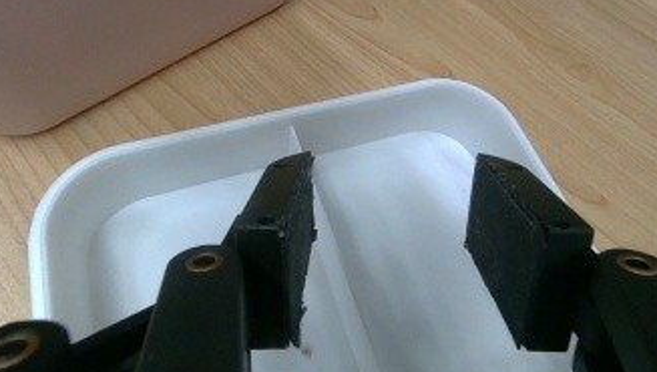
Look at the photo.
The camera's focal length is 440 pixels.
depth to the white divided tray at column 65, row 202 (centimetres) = 13
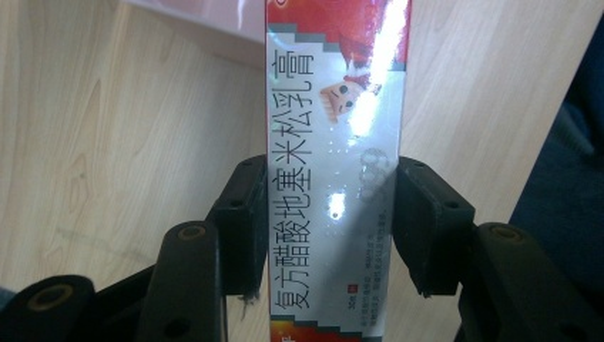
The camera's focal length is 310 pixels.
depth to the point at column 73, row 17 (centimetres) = 28
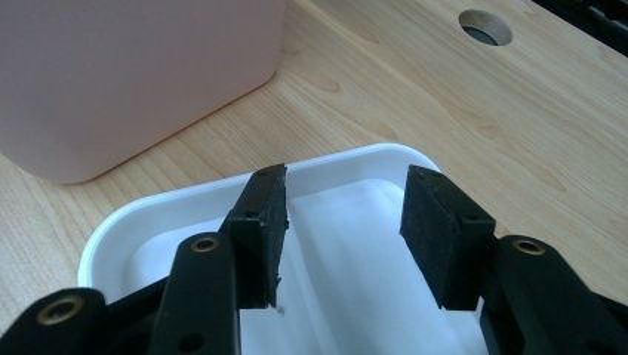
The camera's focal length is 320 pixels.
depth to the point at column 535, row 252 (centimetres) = 7
